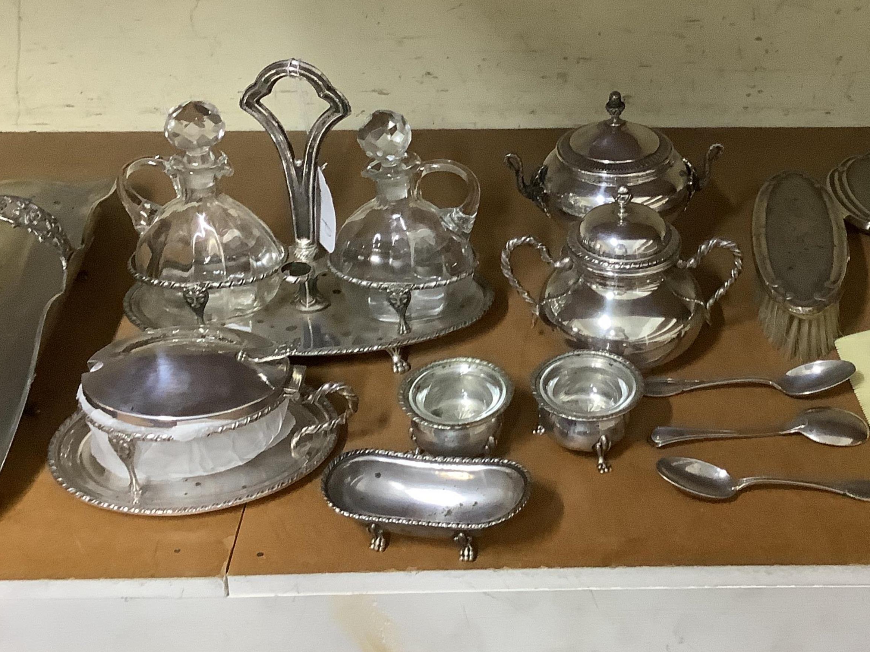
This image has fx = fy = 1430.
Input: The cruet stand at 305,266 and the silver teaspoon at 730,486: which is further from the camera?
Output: the cruet stand
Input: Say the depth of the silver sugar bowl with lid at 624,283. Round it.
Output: roughly 85 cm
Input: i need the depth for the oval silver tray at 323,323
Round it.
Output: roughly 89 cm
